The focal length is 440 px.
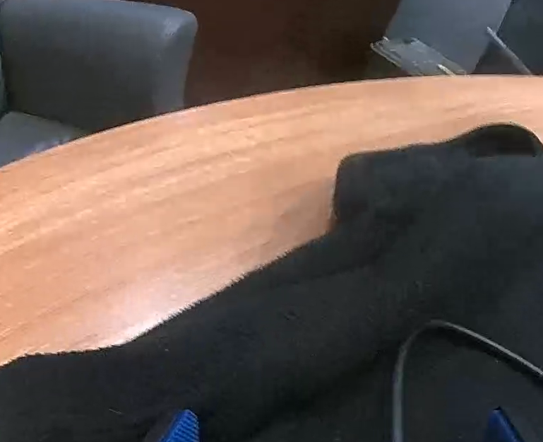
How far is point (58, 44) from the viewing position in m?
0.522

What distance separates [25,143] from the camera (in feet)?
1.911

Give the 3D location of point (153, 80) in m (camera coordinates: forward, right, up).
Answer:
(0.528, -0.157, 0.184)

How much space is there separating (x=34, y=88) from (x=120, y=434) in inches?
25.17

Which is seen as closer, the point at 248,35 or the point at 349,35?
the point at 248,35

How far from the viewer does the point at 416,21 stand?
164.5 centimetres

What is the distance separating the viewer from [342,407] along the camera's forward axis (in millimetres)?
110

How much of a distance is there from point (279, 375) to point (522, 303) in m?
0.096

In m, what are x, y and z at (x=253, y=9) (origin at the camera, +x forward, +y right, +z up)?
(1.085, -0.069, 0.580)

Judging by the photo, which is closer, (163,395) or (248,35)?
(163,395)

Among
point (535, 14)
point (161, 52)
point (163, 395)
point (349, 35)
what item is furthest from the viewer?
point (349, 35)

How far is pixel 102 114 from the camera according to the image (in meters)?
0.576

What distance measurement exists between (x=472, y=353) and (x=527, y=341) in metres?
0.025

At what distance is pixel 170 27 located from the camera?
49.7 centimetres

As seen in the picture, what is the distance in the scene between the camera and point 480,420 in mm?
107

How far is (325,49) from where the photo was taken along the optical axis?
1.452 meters

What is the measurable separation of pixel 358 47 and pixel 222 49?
64.0cm

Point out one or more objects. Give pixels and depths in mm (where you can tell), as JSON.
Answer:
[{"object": "black cable", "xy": [398, 394]}, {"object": "wooden table", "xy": [80, 224]}, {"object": "black fleece garment", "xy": [475, 268]}, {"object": "dark wooden cabinet", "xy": [258, 13], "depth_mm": 1105}]
